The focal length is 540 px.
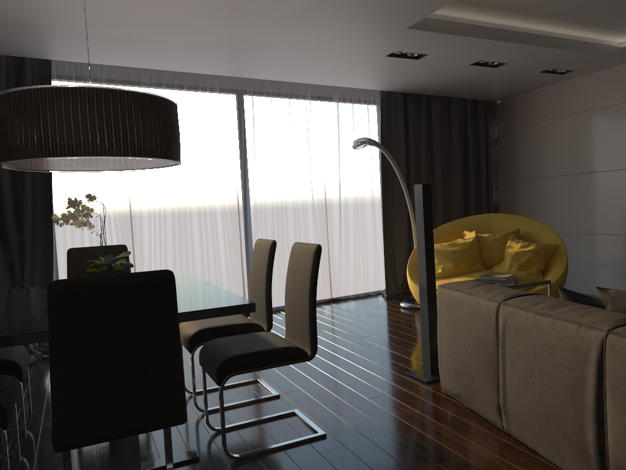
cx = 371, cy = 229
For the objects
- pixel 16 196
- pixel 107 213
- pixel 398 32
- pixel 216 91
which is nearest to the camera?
pixel 398 32

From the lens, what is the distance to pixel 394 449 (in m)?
2.52

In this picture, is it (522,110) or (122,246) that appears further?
(522,110)

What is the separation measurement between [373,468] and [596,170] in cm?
476

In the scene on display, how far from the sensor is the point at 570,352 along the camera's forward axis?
2.07m

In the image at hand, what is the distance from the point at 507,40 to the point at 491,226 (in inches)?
73.9

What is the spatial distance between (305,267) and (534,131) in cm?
494

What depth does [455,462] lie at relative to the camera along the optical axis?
7.74ft

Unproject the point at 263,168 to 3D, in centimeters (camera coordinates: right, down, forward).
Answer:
(-123, -69, 610)

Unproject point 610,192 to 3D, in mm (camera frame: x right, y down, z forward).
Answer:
(2606, -406, 5881)

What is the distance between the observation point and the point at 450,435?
264cm

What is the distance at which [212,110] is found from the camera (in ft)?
18.6

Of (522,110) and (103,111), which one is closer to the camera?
(103,111)

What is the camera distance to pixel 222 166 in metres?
5.79

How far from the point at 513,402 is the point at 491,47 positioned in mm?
3389

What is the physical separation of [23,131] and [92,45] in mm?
2260

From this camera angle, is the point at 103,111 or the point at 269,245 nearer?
the point at 103,111

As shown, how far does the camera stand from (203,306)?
223 cm

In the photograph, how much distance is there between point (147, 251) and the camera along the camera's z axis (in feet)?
17.5

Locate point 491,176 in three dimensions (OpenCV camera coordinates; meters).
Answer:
(1.66, -0.74, 7.52)

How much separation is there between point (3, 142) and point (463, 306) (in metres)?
2.30

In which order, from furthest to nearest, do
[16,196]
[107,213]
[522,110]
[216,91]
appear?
[522,110] > [216,91] > [107,213] > [16,196]

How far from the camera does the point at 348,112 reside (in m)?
6.67
